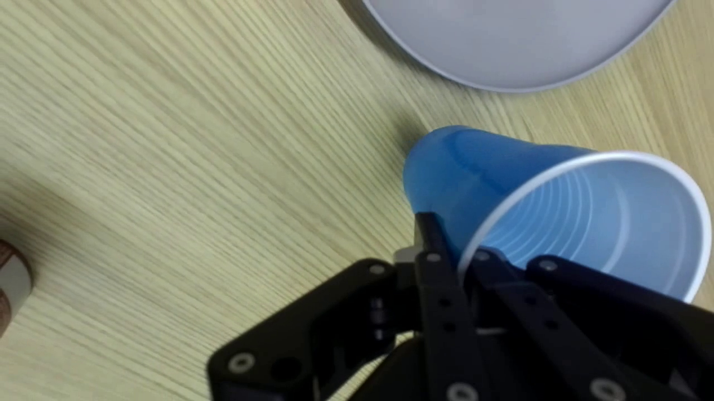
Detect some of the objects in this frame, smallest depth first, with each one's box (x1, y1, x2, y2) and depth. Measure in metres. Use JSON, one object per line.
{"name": "brown and white bottle", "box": [0, 240, 32, 337], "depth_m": 0.211}
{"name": "gray plate", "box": [363, 0, 675, 92], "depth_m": 0.253}

